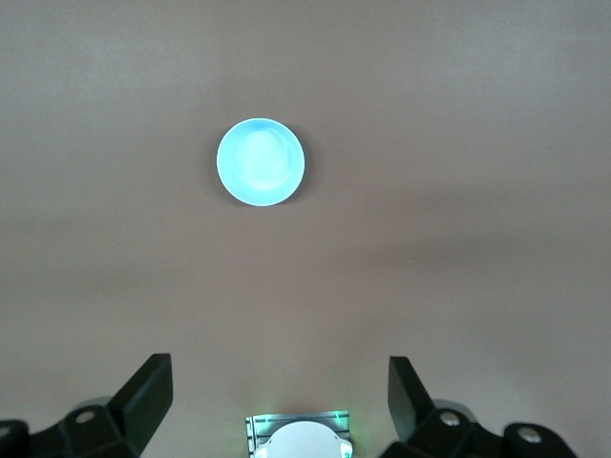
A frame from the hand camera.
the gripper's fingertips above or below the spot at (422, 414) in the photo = above
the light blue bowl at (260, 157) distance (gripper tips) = 420 millimeters
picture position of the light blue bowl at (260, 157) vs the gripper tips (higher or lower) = higher
